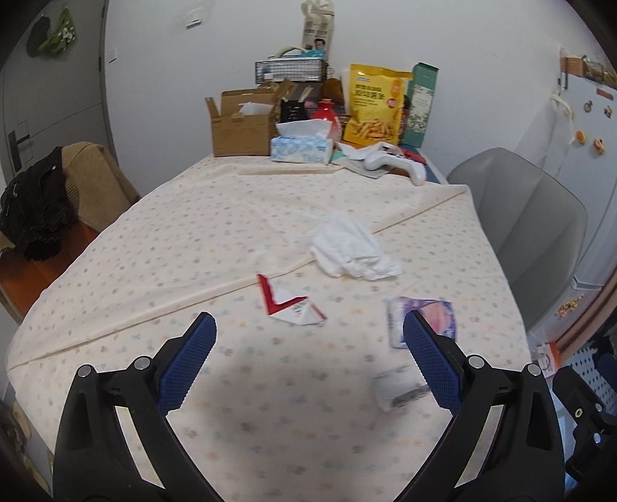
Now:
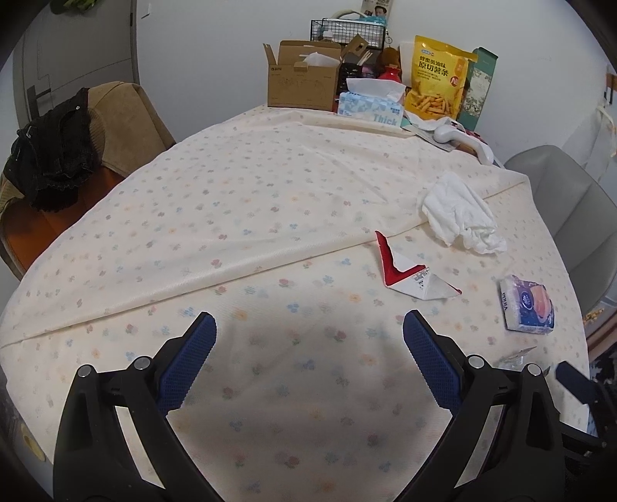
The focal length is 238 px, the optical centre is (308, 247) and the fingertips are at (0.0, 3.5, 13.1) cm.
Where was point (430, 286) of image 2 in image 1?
[306, 314]
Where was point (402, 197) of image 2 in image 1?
[304, 237]
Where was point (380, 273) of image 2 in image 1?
[265, 306]
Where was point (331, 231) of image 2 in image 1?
[231, 276]
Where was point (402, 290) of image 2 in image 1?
[281, 318]
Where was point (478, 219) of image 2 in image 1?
[360, 250]
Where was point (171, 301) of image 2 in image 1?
[126, 330]
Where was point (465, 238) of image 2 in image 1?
[347, 269]
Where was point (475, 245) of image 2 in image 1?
[362, 273]
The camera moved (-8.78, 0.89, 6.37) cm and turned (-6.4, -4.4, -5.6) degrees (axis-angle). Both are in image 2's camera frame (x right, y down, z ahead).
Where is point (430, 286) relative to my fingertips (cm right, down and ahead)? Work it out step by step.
Match in image 1: (306, 314)
Lens distortion: too large to triangulate
Depth ≈ 17.6 cm
Right of the camera ≈ 10.1 cm
Down from the camera ≈ 3.2 cm
From the fingertips = (right, down, depth) − fingertips = (10.1, 3.2, 17.6) − (0.0, 3.5, 13.1) = (10.1, -0.3, 4.5) cm
Between the fingers? no
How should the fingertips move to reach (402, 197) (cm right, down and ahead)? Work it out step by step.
Match in image 1: (304, 237)
Lens distortion: too large to triangulate
Depth ≈ 25.8 cm
Right of the camera ≈ 11.0 cm
Down from the camera ≈ -5.9 cm
From the fingertips = (right, down, depth) − fingertips = (11.0, -5.9, 25.8) − (0.0, 3.5, 13.1) = (11.0, -9.4, 12.7) cm
Between the fingers? no
